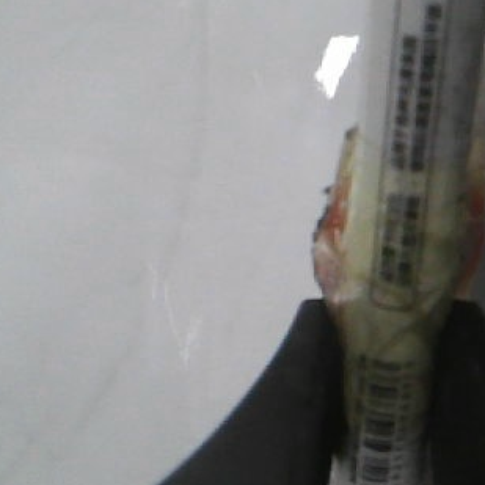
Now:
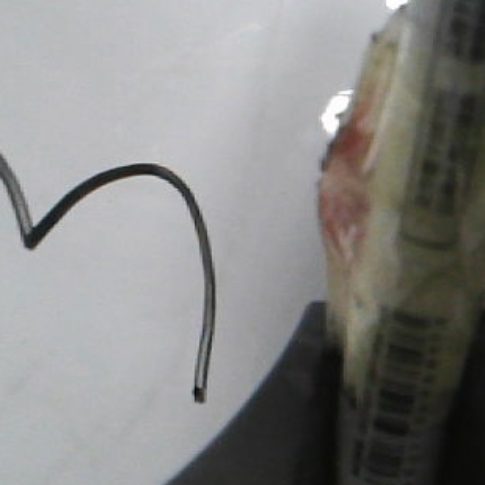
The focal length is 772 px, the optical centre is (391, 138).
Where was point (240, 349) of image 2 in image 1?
[207, 315]
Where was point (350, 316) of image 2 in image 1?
moved
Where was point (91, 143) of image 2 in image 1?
[10, 105]
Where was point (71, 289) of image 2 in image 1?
[2, 270]
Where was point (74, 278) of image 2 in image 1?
[5, 257]
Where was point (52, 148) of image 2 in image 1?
out of view
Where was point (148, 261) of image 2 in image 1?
[90, 230]
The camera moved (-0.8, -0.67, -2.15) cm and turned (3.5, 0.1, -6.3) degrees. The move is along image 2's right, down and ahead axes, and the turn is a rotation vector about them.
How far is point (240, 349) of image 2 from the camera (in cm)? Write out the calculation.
Match in image 1: (207, 315)
Lens distortion: small
Without the rotation = (207, 315) rotated by (-3.5, -0.1, 6.3) degrees = (182, 344)
Disparity in x = 182 - 240 = -58 px
Pixels from centre = 182 - 391 = -209 px
Depth = (focal length × move right - pixels from centre × move ahead) / disparity = (772 × (-0.8) - (-209) × (-2.15)) / (-58) = (-617.6 - 449.35) / (-58) = -1066.95 / (-58) = 18.4 cm
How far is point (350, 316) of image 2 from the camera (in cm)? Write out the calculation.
Match in image 1: it moved, so can't triangulate
Depth by eye ≈ 8.5 cm
